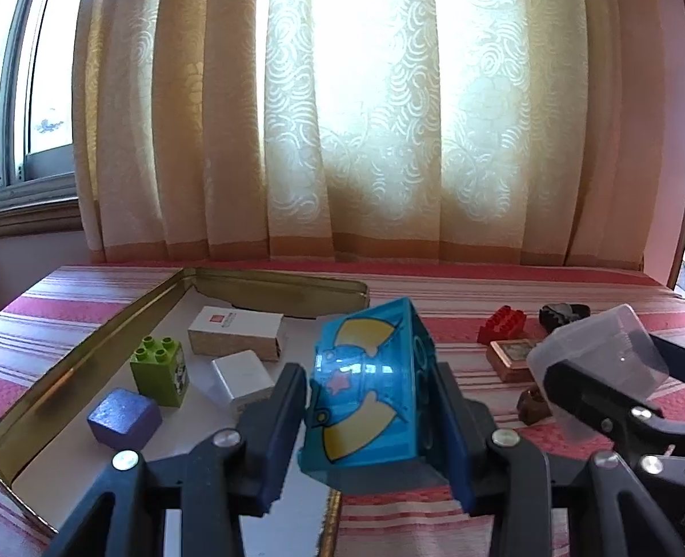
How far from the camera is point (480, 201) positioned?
1.630ft

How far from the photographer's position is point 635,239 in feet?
1.764

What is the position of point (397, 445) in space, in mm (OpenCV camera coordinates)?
(14, 45, 86)

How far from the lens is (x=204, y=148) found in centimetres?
42.4

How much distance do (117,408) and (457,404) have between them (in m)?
0.204

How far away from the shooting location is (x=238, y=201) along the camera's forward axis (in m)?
0.466

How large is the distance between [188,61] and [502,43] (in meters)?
0.440

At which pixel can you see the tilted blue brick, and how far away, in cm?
(370, 396), 10.2 cm

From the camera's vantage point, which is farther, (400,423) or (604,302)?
(604,302)

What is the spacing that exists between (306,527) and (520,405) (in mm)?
177

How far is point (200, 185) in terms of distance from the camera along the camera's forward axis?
0.453 metres

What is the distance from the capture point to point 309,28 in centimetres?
37.2

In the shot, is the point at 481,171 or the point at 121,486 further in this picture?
the point at 481,171

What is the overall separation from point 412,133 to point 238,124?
0.232 metres

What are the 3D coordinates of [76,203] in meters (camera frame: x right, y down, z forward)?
(-0.465, -0.130, 0.469)

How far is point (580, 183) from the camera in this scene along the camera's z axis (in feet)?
1.605

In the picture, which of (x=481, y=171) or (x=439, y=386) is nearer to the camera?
(x=439, y=386)

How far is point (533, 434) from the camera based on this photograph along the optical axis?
207 millimetres
